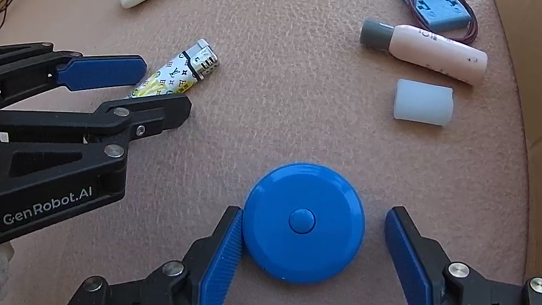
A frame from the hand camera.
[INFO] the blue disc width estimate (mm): 47
